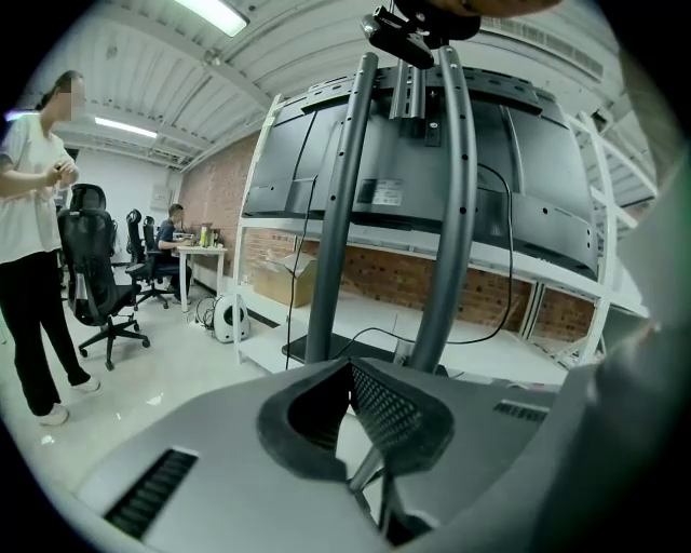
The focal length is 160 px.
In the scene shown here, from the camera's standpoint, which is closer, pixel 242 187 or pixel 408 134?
pixel 408 134

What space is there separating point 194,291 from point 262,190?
2.77m

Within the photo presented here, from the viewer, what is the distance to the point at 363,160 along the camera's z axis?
33.8 centimetres

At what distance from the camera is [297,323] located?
138.8cm

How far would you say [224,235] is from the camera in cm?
201.8

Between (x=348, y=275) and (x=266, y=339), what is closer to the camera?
(x=266, y=339)

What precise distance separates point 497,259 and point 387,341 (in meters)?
0.53

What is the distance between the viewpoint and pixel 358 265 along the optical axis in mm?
1331

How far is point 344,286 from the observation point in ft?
4.55

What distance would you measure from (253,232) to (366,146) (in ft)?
6.10

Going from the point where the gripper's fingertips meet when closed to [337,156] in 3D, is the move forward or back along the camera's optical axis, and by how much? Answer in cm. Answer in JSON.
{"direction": "forward", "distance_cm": 15.7}

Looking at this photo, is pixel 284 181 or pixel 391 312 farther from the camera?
pixel 391 312

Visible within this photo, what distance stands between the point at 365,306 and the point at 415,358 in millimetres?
800

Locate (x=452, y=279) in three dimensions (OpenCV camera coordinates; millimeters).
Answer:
(157, 2, 216)

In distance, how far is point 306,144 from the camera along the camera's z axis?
1.477ft

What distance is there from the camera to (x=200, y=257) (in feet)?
7.70

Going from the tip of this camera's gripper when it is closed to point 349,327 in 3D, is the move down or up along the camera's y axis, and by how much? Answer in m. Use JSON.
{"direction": "down", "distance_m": 0.165}

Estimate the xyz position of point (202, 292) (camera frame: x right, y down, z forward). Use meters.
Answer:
(-2.325, 0.229, 2.158)

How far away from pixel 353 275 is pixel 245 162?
2211 millimetres

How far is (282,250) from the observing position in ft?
5.30

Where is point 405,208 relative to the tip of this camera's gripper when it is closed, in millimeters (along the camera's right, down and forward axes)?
(111, -191, 191)

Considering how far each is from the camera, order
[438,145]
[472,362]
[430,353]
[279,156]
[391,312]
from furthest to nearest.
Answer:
[391,312], [472,362], [279,156], [438,145], [430,353]

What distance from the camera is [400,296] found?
1215 mm

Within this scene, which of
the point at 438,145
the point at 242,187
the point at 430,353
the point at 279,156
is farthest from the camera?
the point at 242,187

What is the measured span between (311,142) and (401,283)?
105.4cm

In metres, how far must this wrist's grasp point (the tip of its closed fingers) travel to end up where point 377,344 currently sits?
0.62

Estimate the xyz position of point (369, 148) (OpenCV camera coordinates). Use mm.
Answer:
(58, -312, 331)
